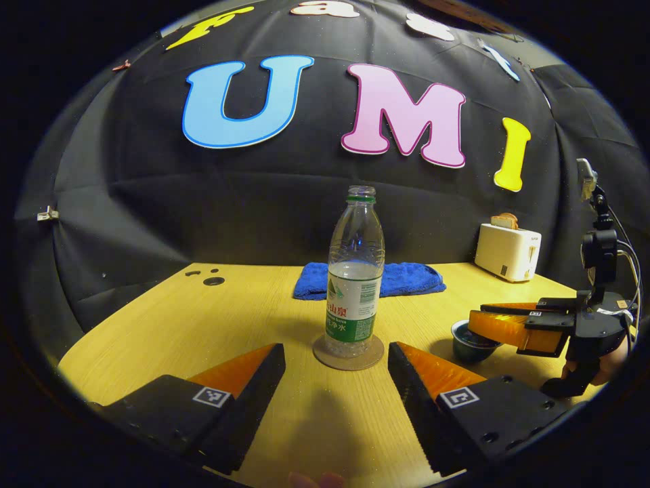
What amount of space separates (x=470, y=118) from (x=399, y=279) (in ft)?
1.88

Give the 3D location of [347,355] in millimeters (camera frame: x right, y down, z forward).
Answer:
(25, 151, 226)

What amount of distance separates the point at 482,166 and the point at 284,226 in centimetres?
58.7

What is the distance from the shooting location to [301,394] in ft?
0.57

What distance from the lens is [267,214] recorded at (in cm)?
49.5

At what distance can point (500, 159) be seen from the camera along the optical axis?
0.46 m

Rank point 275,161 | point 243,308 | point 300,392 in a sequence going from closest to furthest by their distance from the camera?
1. point 300,392
2. point 243,308
3. point 275,161

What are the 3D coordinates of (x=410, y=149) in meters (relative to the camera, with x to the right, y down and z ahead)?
(0.204, -0.260, 0.449)

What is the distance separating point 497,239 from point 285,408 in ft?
2.08

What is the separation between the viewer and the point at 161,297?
34.6cm

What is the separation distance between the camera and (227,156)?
44.0 centimetres

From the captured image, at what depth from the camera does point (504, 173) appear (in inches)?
18.59

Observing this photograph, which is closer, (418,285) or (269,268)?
(418,285)

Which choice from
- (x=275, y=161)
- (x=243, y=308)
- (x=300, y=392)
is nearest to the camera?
(x=300, y=392)

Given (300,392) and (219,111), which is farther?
(219,111)

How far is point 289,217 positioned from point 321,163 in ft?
0.53

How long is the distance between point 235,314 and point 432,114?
678 mm

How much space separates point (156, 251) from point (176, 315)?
0.34 metres

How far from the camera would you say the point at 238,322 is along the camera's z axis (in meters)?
0.30

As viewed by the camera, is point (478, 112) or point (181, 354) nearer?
point (181, 354)

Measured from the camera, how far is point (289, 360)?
0.23 meters

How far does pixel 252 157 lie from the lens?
446 mm

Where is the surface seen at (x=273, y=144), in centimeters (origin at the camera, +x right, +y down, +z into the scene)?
(-11.9, -25.7, 43.8)
